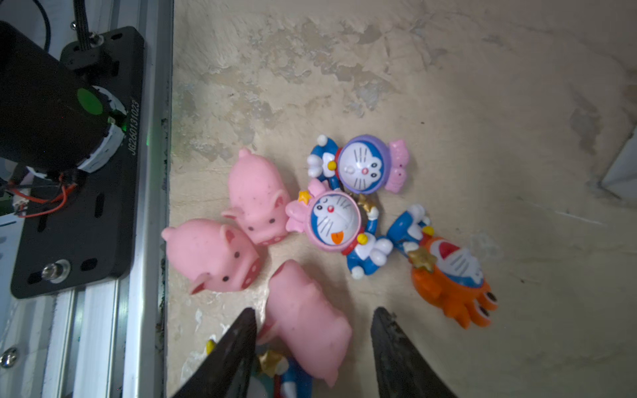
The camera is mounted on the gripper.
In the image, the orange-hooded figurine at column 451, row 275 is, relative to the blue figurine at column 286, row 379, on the right.
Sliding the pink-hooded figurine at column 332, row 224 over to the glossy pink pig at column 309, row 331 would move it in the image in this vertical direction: down.
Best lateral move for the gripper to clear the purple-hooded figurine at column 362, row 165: left.
